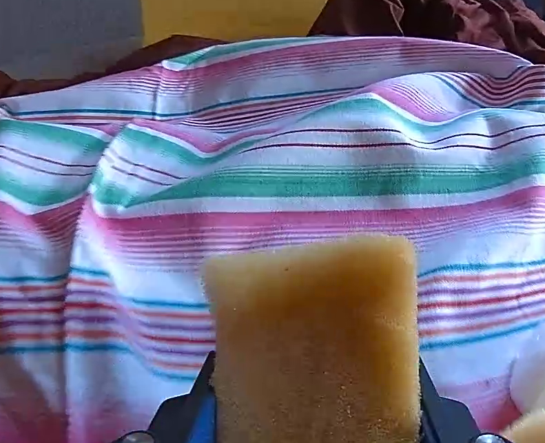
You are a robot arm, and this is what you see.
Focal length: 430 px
Let me know whether the surface at 509,74 is farther from the camera than 52 centimetres. Write 1 for yes and 0 for no.
Answer: 0
How far from the camera would you say the surface at 76,119 is? Use cm.
Answer: 26.5 centimetres
depth from camera for the surface at 503,301
Use cm.
Answer: 16.1 centimetres
Measure the surface at 14,192 to the surface at 102,295, straight line. Use cm.
Answer: 8.3 centimetres
I want to know how far the surface at 373,337 is from the camera. Use cm.
Answer: 8.8 centimetres
How far back from the lens is the surface at 102,295? Use cm.
Answer: 14.4 centimetres
